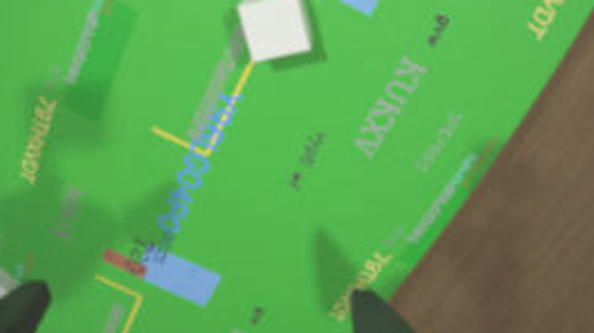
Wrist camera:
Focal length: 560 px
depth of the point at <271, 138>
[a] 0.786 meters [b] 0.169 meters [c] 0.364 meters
[c]

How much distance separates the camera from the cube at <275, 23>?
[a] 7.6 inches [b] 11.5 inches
[b]

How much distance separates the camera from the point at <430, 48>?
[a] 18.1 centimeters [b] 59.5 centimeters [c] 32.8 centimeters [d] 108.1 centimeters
[c]

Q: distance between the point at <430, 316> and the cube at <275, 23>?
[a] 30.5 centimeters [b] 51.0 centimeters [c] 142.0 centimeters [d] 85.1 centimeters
[c]

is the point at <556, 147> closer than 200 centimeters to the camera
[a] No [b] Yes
[b]

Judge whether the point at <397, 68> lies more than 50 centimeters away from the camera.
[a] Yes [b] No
[b]

